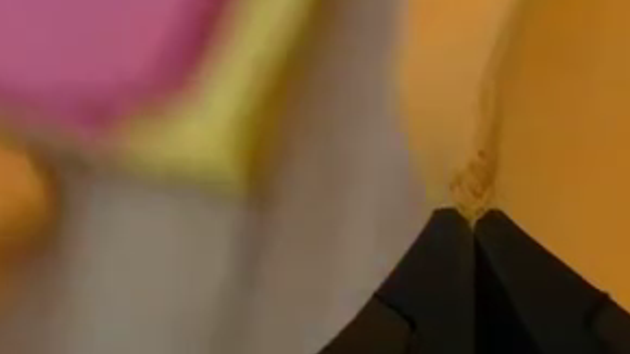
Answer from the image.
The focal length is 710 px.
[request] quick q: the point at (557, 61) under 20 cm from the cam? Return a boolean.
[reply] false
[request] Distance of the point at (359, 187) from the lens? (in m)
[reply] around 0.288 m
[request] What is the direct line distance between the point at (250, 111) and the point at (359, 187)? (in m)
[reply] around 0.053 m
